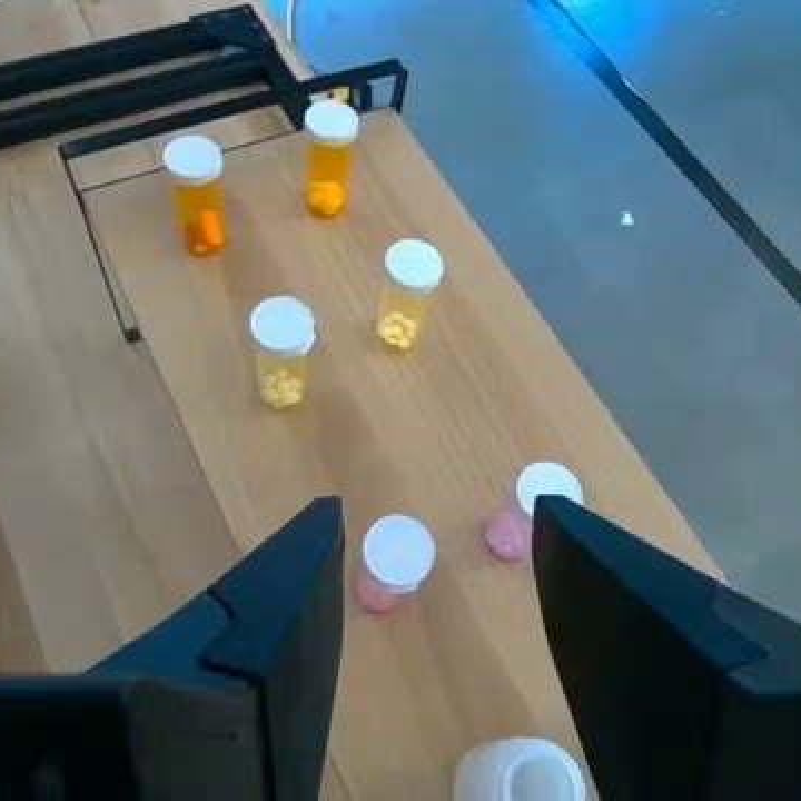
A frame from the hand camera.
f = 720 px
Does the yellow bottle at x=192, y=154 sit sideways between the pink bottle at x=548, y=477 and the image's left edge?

yes

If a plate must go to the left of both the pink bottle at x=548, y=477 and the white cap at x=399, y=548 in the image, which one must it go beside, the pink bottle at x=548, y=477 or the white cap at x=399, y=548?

the white cap

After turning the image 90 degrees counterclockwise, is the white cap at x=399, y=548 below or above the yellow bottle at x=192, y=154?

above

